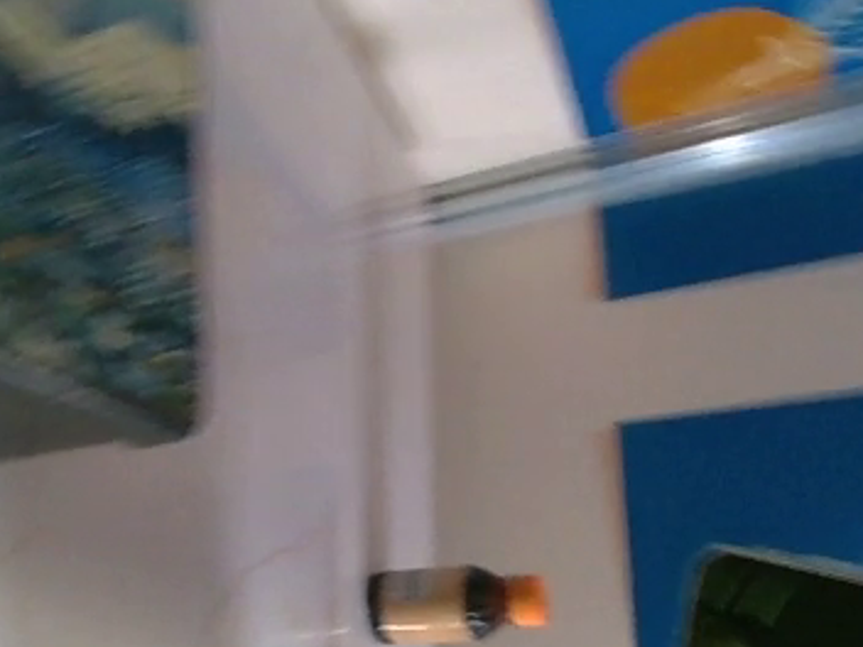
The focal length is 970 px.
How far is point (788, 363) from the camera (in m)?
0.73
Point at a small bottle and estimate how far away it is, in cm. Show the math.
Position in the image: (432, 606)
Edges: (368, 605), (547, 605)
Apparent size = 547 - 368 = 179 px
Actual size ≈ 10.3 cm
Depth = focal length × actual size / apparent size = 970 × 10.3 / 179 = 55.8 cm
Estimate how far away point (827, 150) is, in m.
0.77
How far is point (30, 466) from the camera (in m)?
0.32
